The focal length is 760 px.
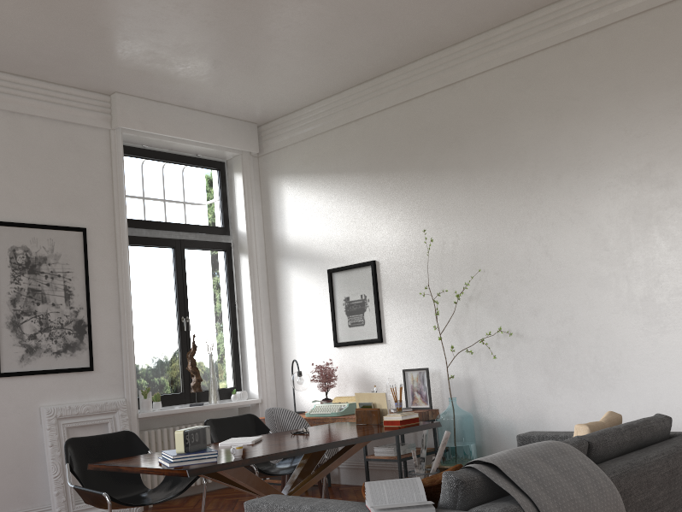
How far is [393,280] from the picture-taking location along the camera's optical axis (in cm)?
735

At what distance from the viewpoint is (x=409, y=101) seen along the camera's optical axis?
7.32m

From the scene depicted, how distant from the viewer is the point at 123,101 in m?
7.34

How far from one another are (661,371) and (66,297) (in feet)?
16.3

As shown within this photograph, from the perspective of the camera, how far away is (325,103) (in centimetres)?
804

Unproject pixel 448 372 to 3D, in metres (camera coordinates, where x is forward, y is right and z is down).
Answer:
(6.88, 0.97, 1.05)

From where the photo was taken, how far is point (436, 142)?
23.3ft

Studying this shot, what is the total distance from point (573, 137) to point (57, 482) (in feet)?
16.8

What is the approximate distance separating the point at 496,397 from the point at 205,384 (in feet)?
10.4

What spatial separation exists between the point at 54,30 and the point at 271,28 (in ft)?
5.64

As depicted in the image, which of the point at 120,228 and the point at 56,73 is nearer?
the point at 56,73

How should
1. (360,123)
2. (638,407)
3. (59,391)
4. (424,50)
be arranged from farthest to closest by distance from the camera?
(360,123) > (424,50) > (59,391) > (638,407)

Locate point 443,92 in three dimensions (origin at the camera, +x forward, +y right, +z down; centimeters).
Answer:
(706, 94, -150)

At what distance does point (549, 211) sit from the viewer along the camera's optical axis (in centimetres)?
629

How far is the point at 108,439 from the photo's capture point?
5.24 meters

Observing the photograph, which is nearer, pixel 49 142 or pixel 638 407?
pixel 638 407

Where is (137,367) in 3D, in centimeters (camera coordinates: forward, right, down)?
(745, -203, 112)

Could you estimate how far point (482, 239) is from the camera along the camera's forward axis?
6.71 meters

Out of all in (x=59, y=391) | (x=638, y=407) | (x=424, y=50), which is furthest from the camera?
(x=424, y=50)

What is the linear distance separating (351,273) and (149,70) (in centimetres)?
276

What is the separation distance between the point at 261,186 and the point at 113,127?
1.96 m

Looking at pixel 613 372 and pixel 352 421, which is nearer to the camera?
pixel 613 372

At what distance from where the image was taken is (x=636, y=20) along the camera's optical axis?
19.4 ft
